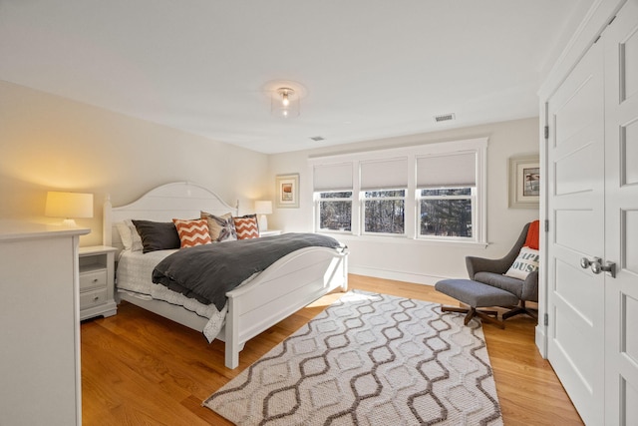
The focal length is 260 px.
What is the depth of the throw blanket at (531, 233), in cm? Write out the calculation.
Endpoints: (538, 219), (531, 249)
Actual size: about 34.9 cm
Apparent size = sqrt((538 - 531)^2 + (249 - 219)^2) = 31 px
Distance = focal length * actual size / apparent size = 260 * 34.9 / 31 = 292.7 cm
